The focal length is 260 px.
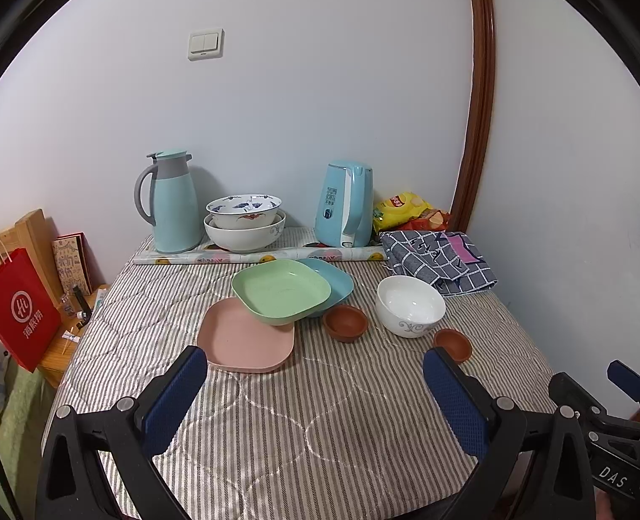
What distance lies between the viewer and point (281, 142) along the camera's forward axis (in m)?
0.62

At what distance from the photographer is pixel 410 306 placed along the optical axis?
43.8cm

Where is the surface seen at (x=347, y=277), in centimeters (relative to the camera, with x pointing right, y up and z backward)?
(5.2, -3.3, -48.6)

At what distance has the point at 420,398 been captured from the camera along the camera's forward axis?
0.30 m

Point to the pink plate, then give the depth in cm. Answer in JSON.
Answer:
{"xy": [246, 340], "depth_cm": 36.5}

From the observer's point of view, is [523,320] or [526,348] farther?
[523,320]

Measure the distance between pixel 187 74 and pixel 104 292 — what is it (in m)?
0.65

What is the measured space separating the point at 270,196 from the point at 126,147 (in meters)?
0.45

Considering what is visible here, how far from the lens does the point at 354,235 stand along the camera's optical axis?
600mm

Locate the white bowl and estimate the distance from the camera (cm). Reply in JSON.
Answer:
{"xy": [409, 305], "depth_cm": 44.0}

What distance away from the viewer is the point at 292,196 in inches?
27.35

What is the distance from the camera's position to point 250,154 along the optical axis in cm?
61.6

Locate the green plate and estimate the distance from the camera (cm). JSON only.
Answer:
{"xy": [281, 292], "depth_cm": 43.0}

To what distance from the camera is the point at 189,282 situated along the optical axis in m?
0.47

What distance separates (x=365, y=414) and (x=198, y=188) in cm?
64.8

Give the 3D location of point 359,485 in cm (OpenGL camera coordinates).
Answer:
(4.4, -24.1, -19.8)

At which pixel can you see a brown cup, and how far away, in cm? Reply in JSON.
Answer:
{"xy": [345, 323], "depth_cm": 41.1}

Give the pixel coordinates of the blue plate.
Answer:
(335,279)

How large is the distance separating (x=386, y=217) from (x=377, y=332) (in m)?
0.35

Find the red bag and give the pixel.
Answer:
(22, 310)

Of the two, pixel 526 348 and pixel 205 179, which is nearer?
pixel 526 348

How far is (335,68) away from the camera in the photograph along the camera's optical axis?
21.13 inches

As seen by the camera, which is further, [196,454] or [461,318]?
[461,318]
